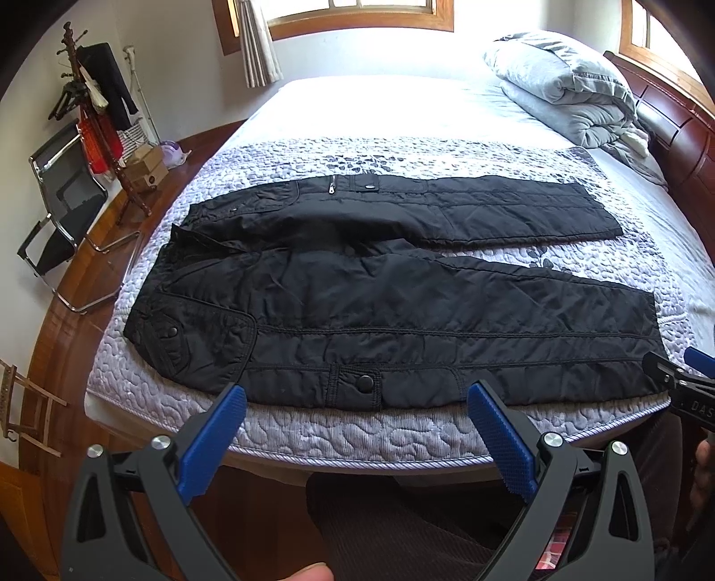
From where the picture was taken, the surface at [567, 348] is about 10 inches away.
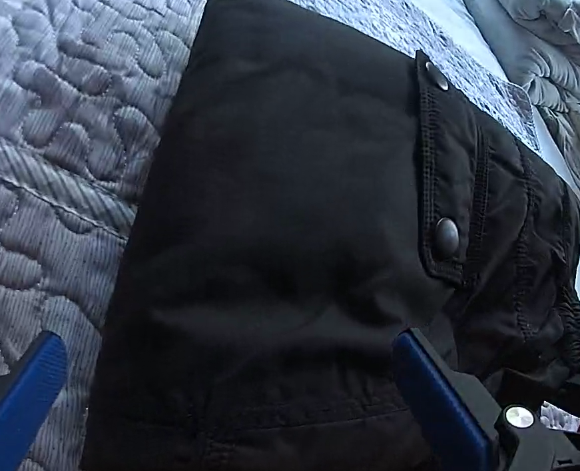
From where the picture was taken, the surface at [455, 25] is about 33 inches away.
